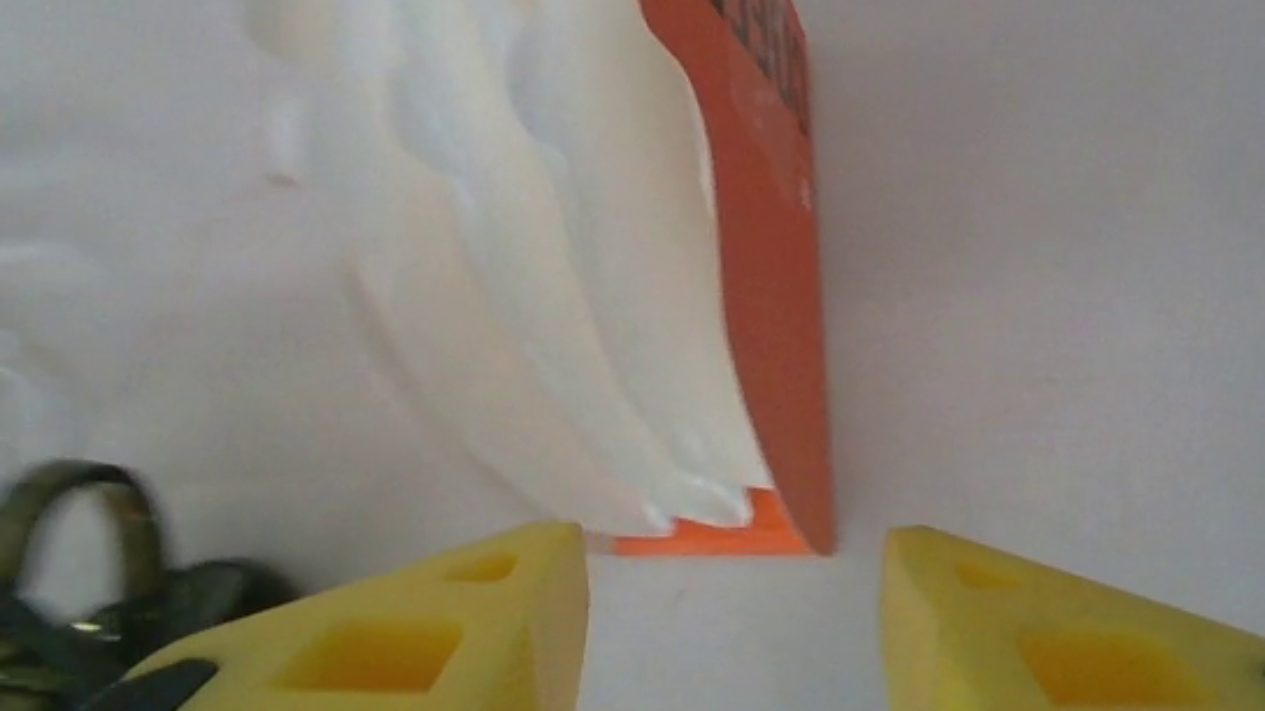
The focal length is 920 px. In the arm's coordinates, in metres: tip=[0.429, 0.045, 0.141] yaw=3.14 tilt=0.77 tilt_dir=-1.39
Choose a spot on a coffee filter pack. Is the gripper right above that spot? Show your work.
Coffee filter pack: pixel (563, 219)
Going straight down, the gripper lands at: (818, 541)
Error right in the image ≈ -0.032 m
Error up in the image ≈ 0.049 m
Image right, in the arm's axes = (cos(yaw), sin(yaw)) = (cos(3.14), sin(3.14)) = (-1.000, 0.002)
Image up, in the arm's axes = (-sin(yaw), cos(yaw)) = (-0.002, -1.000)
Move = error right × image right + error up × image up = -0.032 × (-1.000, 0.002) + 0.049 × (-0.002, -1.000) = (0.032, -0.049) m
New position = tip + move = (0.429, 0.045) + (0.032, -0.049) = (0.461, -0.004) m
Length of the move = √(0.032² + (-0.049)²) = 0.059 m
Lined up (within 0.02 m)? 0.059 ≥ 0.02, so no
